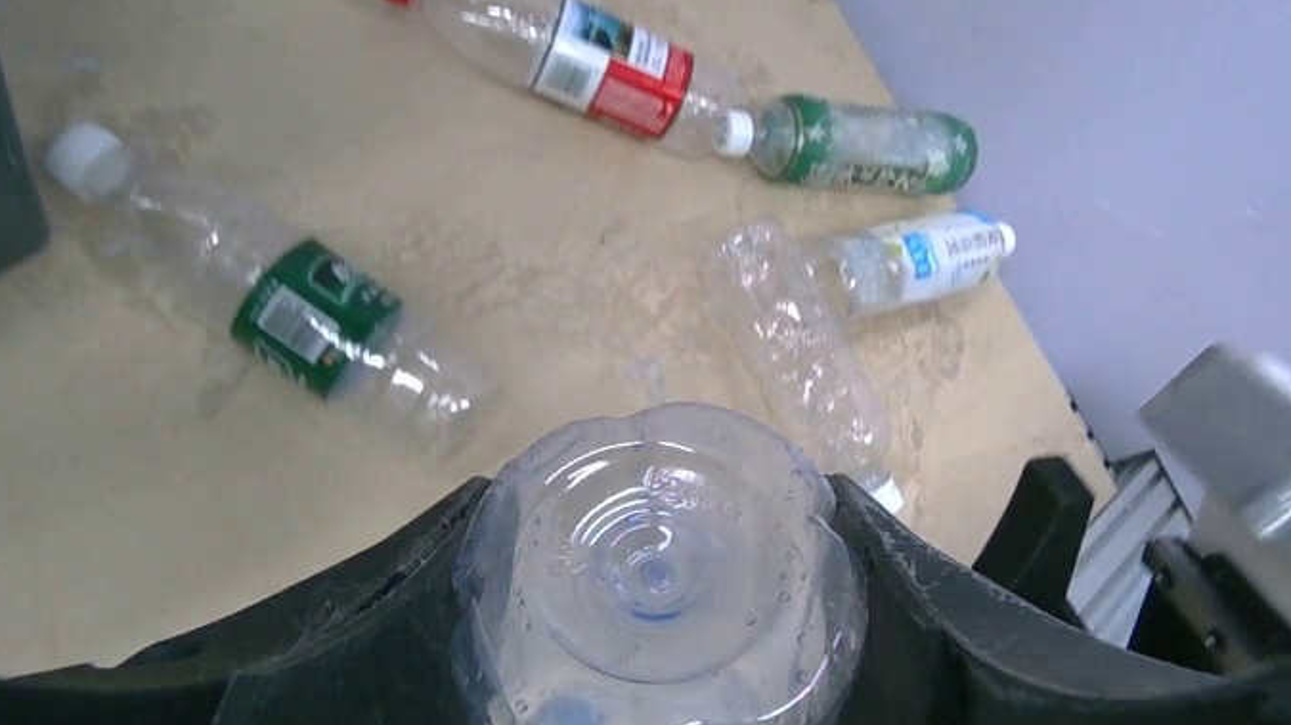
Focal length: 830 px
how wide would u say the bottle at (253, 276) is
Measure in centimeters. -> The real width of the bottle at (253, 276) is roughly 5.8 centimetres.
